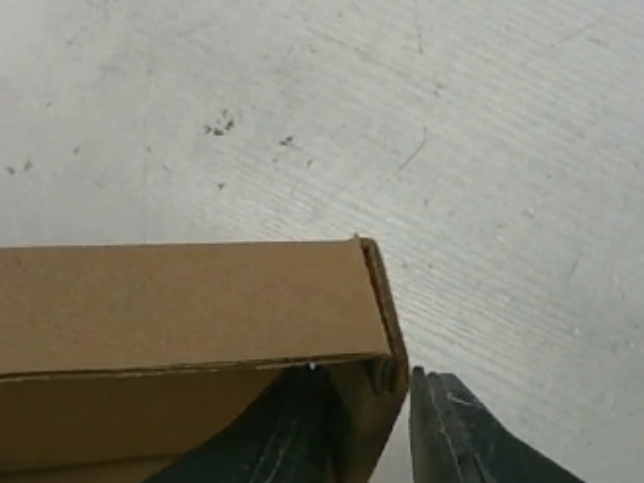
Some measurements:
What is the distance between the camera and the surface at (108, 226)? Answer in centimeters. 28.7 cm
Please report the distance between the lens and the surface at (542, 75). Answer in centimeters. 27.3 cm
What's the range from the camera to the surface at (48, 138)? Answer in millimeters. 300 mm
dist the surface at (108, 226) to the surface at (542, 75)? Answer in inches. 6.5 in
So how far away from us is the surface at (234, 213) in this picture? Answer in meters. 0.280 m
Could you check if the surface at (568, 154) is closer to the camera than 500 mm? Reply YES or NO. YES
